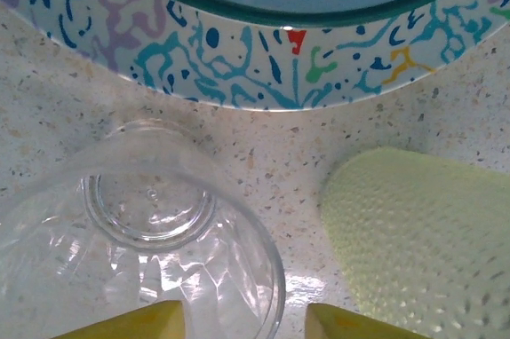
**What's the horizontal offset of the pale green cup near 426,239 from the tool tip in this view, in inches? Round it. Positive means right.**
2

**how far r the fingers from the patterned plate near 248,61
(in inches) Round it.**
3

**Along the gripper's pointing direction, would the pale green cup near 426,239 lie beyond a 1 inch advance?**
no

